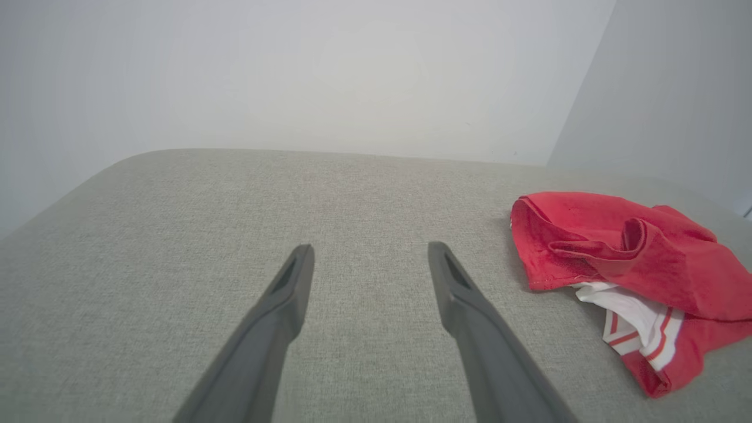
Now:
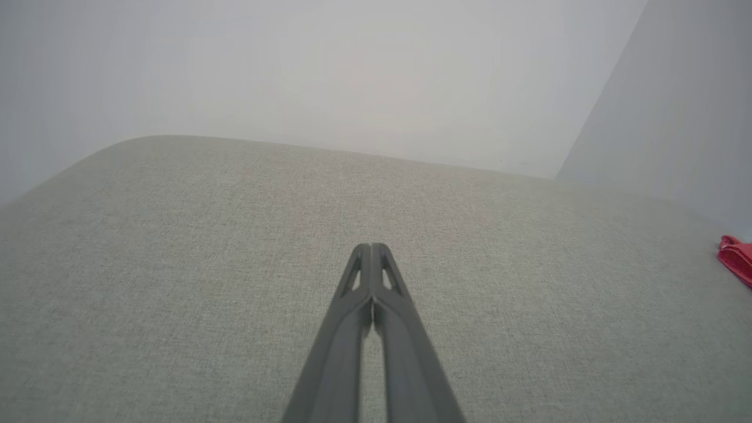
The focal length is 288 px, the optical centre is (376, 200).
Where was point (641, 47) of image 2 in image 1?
[620, 33]
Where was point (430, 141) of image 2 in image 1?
[423, 138]
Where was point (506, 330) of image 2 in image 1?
[503, 304]
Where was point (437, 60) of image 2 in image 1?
[424, 60]
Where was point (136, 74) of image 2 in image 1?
[133, 93]
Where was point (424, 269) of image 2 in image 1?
[424, 255]
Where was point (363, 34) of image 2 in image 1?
[351, 39]
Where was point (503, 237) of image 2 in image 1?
[496, 222]
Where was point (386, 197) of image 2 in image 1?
[384, 192]
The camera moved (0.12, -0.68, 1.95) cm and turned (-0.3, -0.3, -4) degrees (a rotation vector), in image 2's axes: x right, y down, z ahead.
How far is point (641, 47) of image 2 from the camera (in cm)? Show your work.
Match in image 1: (620, 33)
Lens distortion: too large to triangulate
Estimated depth ~ 57.8 cm
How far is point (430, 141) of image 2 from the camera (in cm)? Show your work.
Match in image 1: (423, 138)
Lens distortion: small
With the camera's turn undone = (423, 138) rotated by (0.3, 0.3, 4) degrees = (429, 140)
Parallax in x = 429 - 430 = -1 px, too small to triangulate
Estimated depth ~ 69.2 cm
